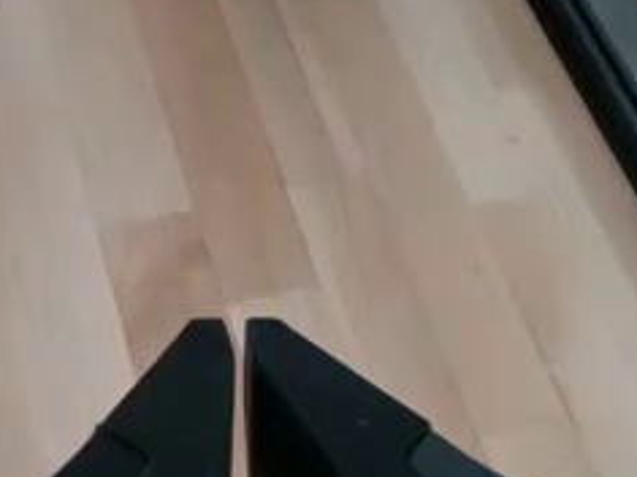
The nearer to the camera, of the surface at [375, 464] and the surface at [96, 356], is the surface at [375, 464].
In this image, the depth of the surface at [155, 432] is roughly 7cm.
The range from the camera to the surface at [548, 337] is 43cm.
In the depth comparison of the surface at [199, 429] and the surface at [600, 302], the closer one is the surface at [199, 429].
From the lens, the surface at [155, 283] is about 38cm away.
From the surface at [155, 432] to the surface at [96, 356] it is 29cm.
